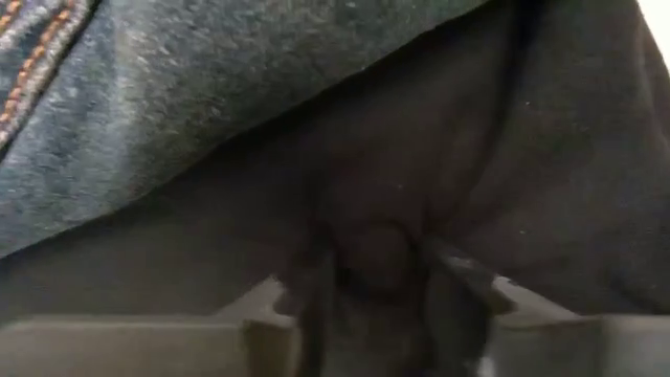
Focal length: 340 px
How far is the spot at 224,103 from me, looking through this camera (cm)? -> The spot at 224,103 sits about 8.5 cm away.
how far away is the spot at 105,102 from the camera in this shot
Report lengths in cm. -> It's roughly 8.2 cm from the lens.
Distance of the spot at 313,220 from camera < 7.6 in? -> Yes
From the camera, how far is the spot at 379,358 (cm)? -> 11.0 cm.
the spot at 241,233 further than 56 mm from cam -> Yes
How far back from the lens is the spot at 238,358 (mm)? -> The camera is 34 mm from the spot at 238,358.
